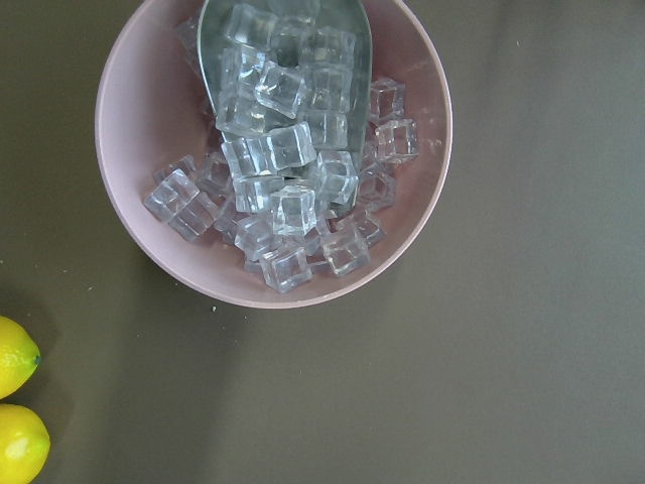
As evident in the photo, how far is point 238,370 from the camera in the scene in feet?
1.189

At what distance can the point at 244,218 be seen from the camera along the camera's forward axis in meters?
0.291

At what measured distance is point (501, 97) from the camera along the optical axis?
1.125 feet

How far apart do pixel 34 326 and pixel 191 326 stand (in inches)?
4.90

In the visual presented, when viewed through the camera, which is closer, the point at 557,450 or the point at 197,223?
the point at 197,223

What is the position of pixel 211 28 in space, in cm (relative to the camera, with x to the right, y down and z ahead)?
(-6.3, -11.9, 26.1)

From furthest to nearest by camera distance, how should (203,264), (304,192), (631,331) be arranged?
(631,331) → (203,264) → (304,192)

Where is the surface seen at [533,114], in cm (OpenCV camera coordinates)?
(15.4, -9.3, 34.3)

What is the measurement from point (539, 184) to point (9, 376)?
405 millimetres

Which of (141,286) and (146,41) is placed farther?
(141,286)

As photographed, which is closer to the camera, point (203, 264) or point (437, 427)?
point (203, 264)

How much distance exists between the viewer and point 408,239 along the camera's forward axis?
25.8 cm

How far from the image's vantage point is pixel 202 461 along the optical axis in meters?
0.368

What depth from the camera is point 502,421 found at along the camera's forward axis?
359 mm

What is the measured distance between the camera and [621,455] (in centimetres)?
35.8

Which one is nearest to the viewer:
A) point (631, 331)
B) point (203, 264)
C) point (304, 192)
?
point (304, 192)

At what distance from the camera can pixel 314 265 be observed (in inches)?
11.34

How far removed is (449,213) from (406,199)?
0.068 metres

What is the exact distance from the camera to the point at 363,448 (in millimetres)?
363

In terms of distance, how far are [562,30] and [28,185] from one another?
416mm

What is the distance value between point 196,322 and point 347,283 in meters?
0.152

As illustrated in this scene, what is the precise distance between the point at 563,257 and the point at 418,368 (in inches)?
5.41

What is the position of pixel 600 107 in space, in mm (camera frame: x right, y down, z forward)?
(203, -98, 341)
